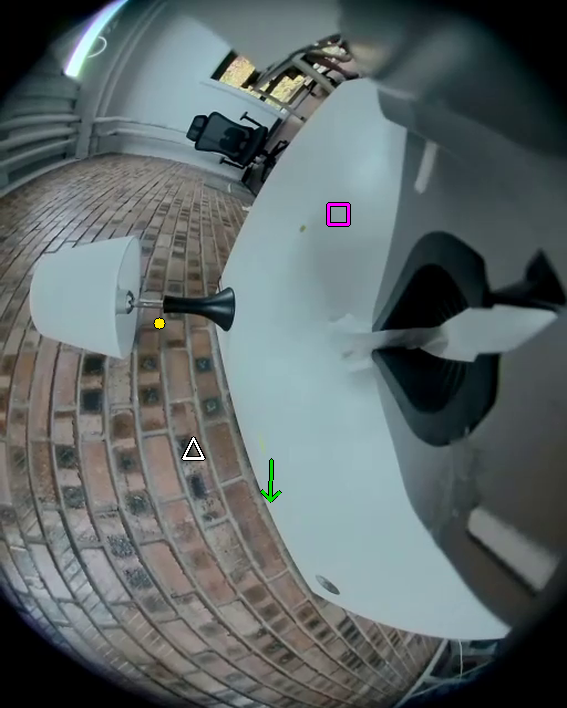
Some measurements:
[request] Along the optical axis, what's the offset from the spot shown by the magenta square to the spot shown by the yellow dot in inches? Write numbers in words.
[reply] eight inches
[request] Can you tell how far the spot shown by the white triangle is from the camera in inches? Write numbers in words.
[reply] ten inches
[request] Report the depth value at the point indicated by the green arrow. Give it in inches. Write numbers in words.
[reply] ten inches
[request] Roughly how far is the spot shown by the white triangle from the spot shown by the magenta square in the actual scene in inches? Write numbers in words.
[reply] sixteen inches
